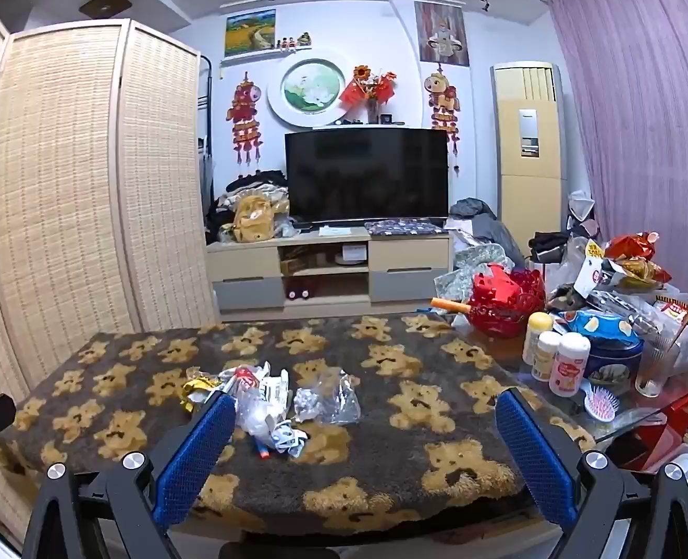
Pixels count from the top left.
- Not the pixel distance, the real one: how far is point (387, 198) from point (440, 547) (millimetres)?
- It's about 1949 millimetres.
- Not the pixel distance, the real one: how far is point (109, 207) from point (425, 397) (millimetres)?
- It's about 1026 millimetres.
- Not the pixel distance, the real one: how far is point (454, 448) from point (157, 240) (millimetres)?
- It's about 1130 millimetres.
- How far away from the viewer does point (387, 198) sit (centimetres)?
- Somewhere near 207.6 centimetres.
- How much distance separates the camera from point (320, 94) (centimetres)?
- The depth is 203.3 centimetres.
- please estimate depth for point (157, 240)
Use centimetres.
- It's roughly 103.2 centimetres from the lens.
